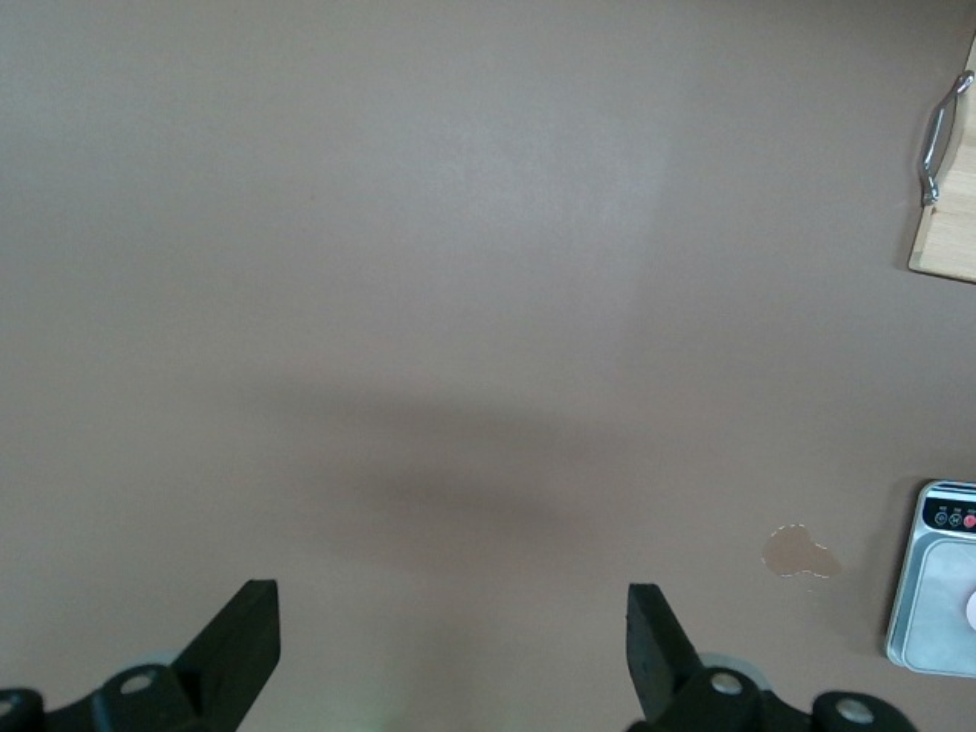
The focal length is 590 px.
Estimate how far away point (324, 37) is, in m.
0.526
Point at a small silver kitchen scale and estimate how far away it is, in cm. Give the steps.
Position in the image: (934, 616)
Edge pixels: (931, 484), (931, 673)
Apparent size = 673 - 484 = 189 px
Actual size ≈ 19.4 cm
Distance from the camera = focal length · actual size / apparent size = 590 · 19.4 / 189 = 60.6 cm
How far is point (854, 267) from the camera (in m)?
0.562
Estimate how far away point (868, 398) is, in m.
0.583
